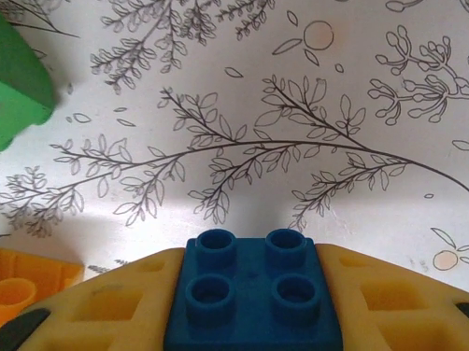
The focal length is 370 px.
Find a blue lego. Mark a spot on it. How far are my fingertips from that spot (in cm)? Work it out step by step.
Where the fingertips would meet: at (251, 265), depth ≈ 9.3 cm
Blue lego: at (250, 294), depth ≈ 7.6 cm
Forward = object depth − fingertip depth = 7.6 − 9.3 = -1.7 cm
Right of the fingertips ≈ 0.0 cm
Down from the fingertips ≈ 0.0 cm
Total distance = √(forward² + right² + down²) = √((-1.7)² + 0.0² + 0.0²) = 1.7 cm
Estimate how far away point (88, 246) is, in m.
0.125
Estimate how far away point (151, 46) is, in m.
0.110
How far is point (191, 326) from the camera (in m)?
0.068
